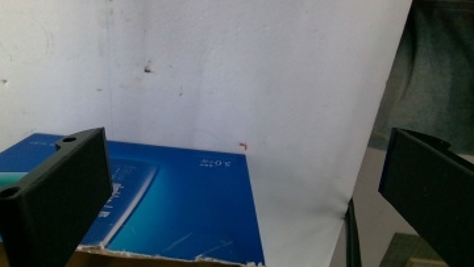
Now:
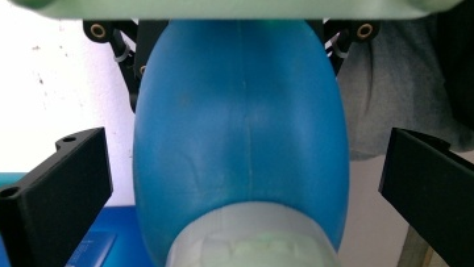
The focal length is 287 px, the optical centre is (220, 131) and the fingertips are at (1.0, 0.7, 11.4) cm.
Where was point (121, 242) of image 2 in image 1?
[165, 173]
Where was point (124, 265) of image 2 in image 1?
[171, 191]
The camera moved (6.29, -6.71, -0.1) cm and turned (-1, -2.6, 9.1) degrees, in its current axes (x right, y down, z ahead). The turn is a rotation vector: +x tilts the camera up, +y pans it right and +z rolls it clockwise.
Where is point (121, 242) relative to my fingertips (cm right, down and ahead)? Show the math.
In image 1: (165, 173)
Lens distortion: small
Without the rotation = (165, 173) rotated by (1, 2.6, -9.1) degrees = (185, 175)
Parallax in y = 175 − 242 = -67 px
Pixels from centre = 175 − 131 = 44 px
Depth = (focal length × move down − pixels from centre × move ahead) / parallax = (287 × (-6.71) − 44 × (-0.1)) / (-67) = (-1925.77 − (-4.4)) / (-67) = -1921.37 / (-67) = 28.7 cm
Right of the camera = (x − centre x) × depth / focal length = (121 − 220) × 28.7 / 287 = -9.9 cm
Down from the camera = (y − centre y) × depth / focal length = (242 − 131) × 28.7 / 287 = 11.1 cm
From the fingertips = (right, down, depth) − fingertips = (-9.9, 11.1, 28.7) − (1.0, 0.7, 11.4) = (-10.9, 10.4, 17.3) cm
Is that point where the fingertips would close? no
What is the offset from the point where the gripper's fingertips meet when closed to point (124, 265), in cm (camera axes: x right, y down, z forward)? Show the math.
In image 1: (171, 191)
Lens distortion: small
Without the rotation = (171, 191) rotated by (1, 2.6, -9.1) degrees = (194, 191)
Parallax in y = 191 − 265 = -74 px
Pixels from centre = 191 − 131 = 60 px
Depth = (focal length × move down − pixels from centre × move ahead) / parallax = (287 × (-6.71) − 60 × (-0.1)) / (-74) = (-1925.77 − (-6)) / (-74) = -1919.77 / (-74) = 25.9 cm
Right of the camera = (x − centre x) × depth / focal length = (124 − 220) × 25.9 / 287 = -8.7 cm
Down from the camera = (y − centre y) × depth / focal length = (265 − 131) × 25.9 / 287 = 12.1 cm
From the fingertips = (right, down, depth) − fingertips = (-8.7, 12.1, 25.9) − (1.0, 0.7, 11.4) = (-9.7, 11.4, 14.5) cm
Is that point where the fingertips would close? no
